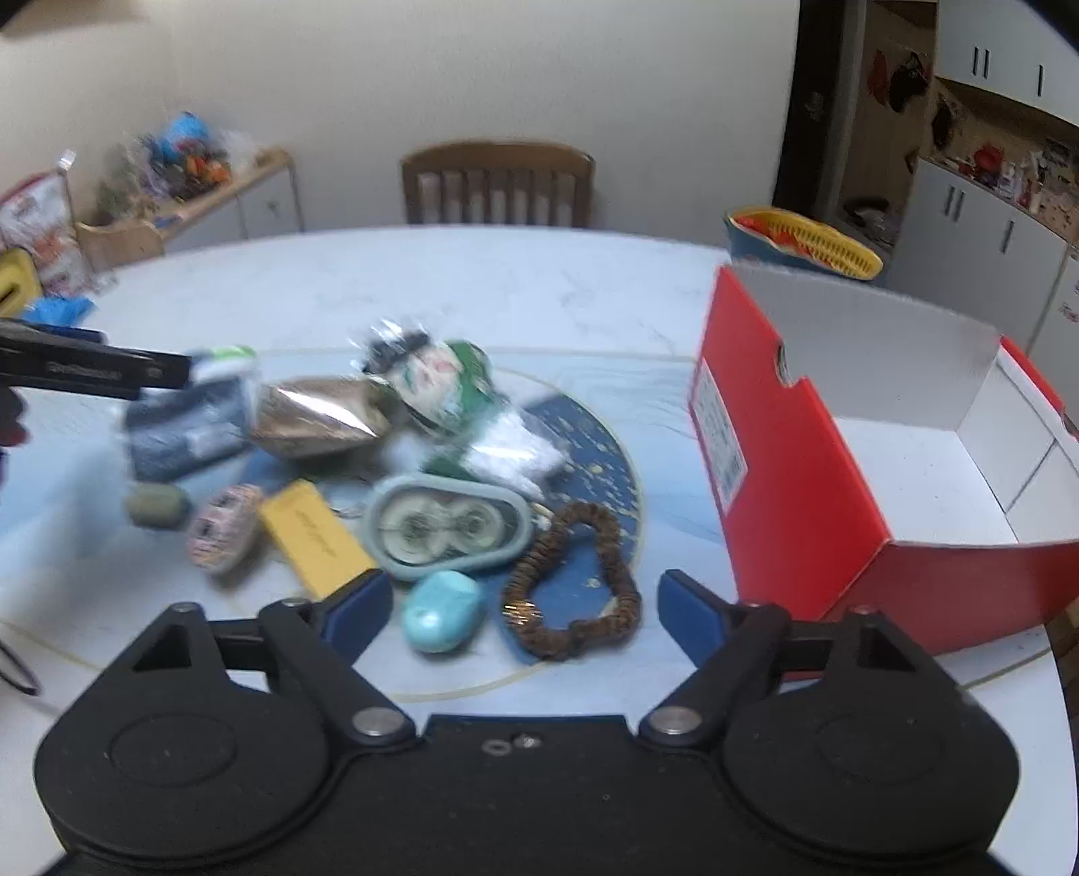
[INFO] the grey oval case camera depth: 0.234 m
[INFO] less depth (the blue mat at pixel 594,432 vs the yellow box at pixel 314,533): the yellow box
[INFO] farther from lens, the turquoise egg or the open red box at pixel 877,432: the open red box
